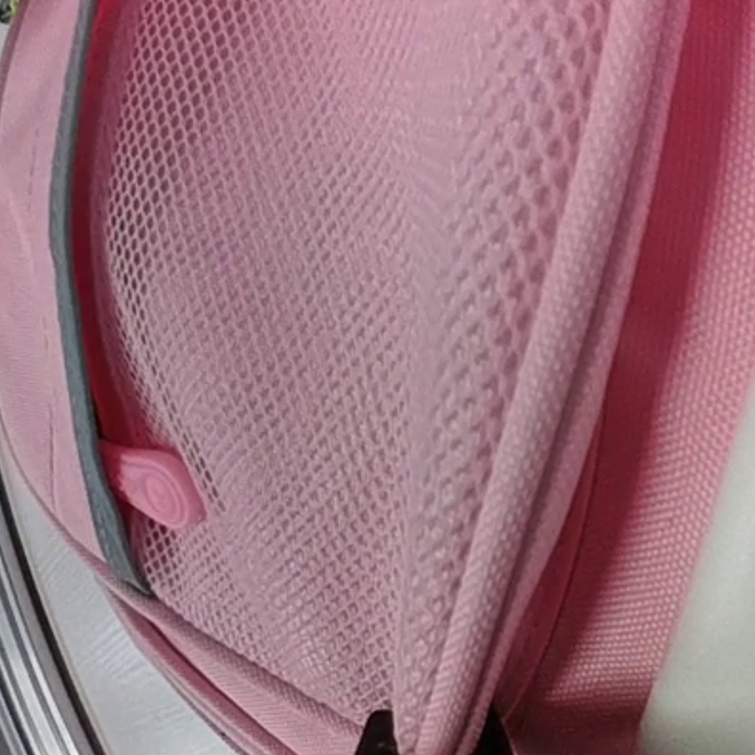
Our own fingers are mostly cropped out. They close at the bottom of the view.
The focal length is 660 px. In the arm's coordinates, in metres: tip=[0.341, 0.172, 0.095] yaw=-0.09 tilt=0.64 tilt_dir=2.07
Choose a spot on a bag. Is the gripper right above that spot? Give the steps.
Bag: at (381, 408)
Where the gripper would land: (461, 730)
Gap right in the picture ≈ -0.002 m
Gap up in the picture ≈ 0.049 m
Picture right, in the arm's axes = (cos(yaw), sin(yaw)) = (cos(-0.09), sin(-0.09)) = (0.996, -0.090)
Picture up, in the arm's axes = (-sin(yaw), cos(yaw)) = (0.090, 0.996)
Move = gap right × picture right + gap up × picture up = -0.002 × (0.996, -0.090) + 0.049 × (0.090, 0.996) = (0.002, 0.049) m
Goal = tip + move = (0.341, 0.172) + (0.002, 0.049) = (0.343, 0.221) m
Length of the move = √(0.002² + 0.049²) = 0.049 m
Lined up (within 0.02 m)? 0.049 ≥ 0.02, so no
